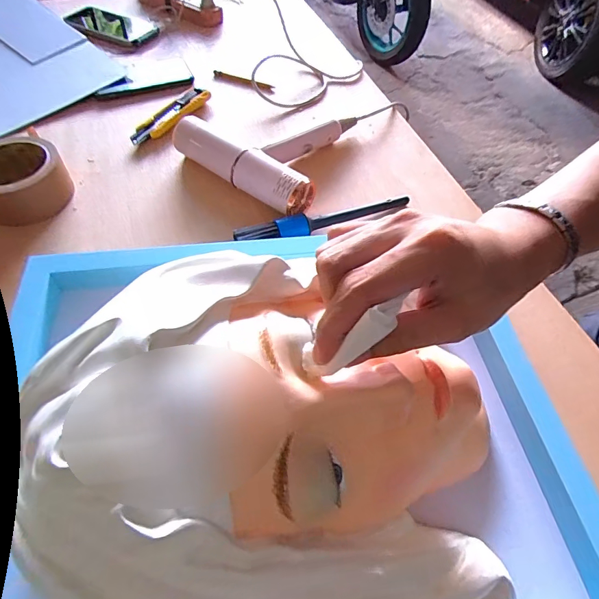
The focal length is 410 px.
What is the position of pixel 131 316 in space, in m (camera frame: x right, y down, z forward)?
(-0.107, 0.010, 0.261)

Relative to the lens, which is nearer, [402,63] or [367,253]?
[367,253]

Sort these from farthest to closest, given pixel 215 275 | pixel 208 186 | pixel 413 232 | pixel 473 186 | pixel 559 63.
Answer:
pixel 559 63 > pixel 473 186 > pixel 208 186 > pixel 215 275 > pixel 413 232

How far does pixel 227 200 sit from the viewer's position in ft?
1.659

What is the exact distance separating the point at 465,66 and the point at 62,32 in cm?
228.1

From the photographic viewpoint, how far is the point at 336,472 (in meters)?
0.223

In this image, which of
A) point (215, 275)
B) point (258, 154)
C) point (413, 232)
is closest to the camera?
point (413, 232)

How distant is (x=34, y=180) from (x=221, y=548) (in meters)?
0.409

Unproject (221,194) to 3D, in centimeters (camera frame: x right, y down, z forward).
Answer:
(-9.9, -13.5, 50.8)

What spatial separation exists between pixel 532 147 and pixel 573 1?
0.934m

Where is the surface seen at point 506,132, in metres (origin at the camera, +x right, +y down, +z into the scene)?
(0.985, -0.797, 1.886)

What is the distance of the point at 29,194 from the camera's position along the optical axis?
421 millimetres

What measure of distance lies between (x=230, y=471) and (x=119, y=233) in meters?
0.338

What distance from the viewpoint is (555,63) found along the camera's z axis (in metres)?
2.066

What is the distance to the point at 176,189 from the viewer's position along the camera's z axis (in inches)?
19.42

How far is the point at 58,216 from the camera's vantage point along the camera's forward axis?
0.451 m

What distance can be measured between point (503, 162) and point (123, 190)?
1.762 m

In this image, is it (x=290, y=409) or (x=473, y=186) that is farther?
(x=473, y=186)

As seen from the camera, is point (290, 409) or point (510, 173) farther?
point (510, 173)

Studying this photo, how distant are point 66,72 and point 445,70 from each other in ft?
7.030

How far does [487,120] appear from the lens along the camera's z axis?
1.944 meters

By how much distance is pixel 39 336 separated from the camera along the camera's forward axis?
1.200ft

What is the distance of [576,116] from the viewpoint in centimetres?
190.9
